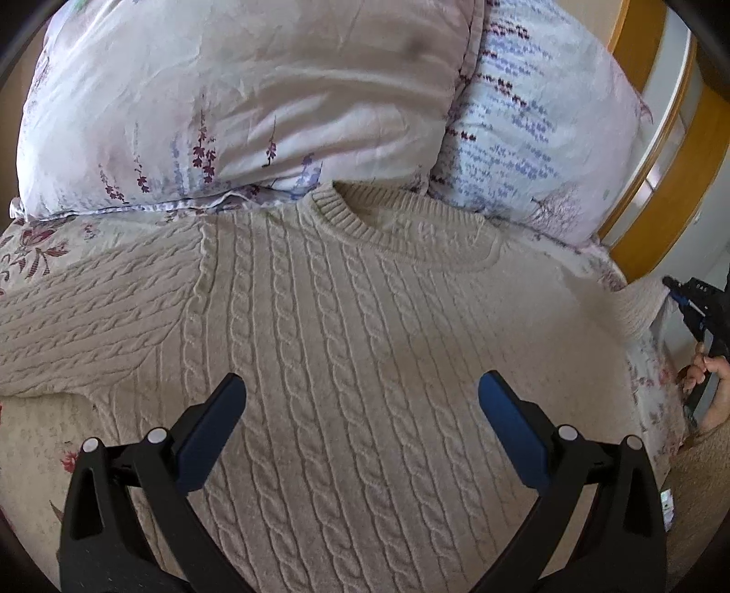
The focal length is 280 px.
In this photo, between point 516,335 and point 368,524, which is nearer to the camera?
point 368,524

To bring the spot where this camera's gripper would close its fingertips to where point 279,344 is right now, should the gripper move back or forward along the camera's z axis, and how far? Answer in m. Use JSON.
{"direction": "forward", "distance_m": 0.032}

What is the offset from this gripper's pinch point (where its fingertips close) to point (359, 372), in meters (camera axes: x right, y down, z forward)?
(-0.002, 0.009, 0.033)

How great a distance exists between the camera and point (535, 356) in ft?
0.69

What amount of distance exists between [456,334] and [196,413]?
18.2 cm

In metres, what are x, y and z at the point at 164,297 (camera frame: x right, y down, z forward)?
(-0.134, -0.001, 0.155)

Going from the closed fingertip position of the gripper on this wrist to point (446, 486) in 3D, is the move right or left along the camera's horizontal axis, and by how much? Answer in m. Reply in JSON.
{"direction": "right", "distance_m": 0.047}

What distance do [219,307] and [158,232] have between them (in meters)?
0.11

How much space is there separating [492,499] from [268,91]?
315 mm

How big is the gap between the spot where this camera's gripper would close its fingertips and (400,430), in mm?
48

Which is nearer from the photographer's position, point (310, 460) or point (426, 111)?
point (310, 460)

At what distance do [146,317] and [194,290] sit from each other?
0.130 feet

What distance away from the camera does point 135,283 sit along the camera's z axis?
0.511 feet

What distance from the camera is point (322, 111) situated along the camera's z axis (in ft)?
0.61

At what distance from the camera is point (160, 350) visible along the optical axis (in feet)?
0.43

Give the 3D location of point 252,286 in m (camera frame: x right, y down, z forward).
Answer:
(-0.076, -0.009, 0.182)

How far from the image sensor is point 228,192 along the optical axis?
8.88 inches

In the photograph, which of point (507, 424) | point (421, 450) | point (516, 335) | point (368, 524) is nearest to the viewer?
point (507, 424)

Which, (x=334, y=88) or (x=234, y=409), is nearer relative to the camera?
(x=234, y=409)

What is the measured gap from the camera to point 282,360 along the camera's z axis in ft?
0.51

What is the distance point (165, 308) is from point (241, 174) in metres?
0.13

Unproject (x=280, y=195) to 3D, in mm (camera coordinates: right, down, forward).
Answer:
(-81, -101, 252)

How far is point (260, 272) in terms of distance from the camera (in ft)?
0.62

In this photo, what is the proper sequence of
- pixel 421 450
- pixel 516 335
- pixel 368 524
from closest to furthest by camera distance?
pixel 368 524
pixel 421 450
pixel 516 335

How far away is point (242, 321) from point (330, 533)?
5.19 inches

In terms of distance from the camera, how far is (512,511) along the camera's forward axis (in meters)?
0.12

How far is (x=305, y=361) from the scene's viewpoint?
160 millimetres
